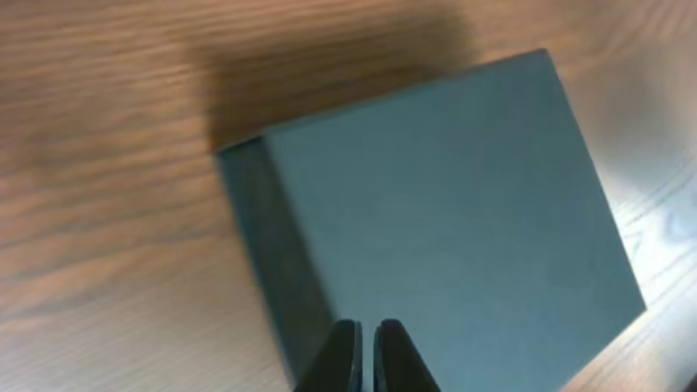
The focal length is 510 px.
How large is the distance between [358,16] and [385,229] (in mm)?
176

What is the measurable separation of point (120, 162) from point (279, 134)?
0.327 feet

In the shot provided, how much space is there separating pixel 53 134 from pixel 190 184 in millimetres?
70

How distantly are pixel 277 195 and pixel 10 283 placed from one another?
0.131m

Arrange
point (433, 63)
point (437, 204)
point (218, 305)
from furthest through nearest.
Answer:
point (433, 63)
point (218, 305)
point (437, 204)

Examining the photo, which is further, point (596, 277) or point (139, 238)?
point (596, 277)

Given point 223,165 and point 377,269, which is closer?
point 377,269

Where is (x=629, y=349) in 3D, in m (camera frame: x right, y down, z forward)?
(0.279, 0.152, 0.499)

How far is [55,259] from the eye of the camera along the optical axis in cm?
24.7

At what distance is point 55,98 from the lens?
24.8 centimetres

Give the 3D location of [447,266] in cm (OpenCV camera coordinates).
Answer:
(4.8, 3.4, 24.8)

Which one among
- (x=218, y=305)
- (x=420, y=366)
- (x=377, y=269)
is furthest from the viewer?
(x=218, y=305)

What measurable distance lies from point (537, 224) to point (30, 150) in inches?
10.38

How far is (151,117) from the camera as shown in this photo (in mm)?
271

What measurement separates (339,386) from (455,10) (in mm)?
373

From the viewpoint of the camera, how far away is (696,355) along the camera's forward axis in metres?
0.571

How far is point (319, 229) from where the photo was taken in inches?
8.58

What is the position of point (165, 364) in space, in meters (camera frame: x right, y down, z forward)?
(-0.096, 0.088, 0.272)

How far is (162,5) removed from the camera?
274mm

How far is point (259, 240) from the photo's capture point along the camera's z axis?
0.278 meters

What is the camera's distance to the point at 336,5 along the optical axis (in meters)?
0.332

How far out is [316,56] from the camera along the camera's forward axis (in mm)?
324

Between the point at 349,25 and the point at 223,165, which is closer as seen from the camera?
the point at 223,165
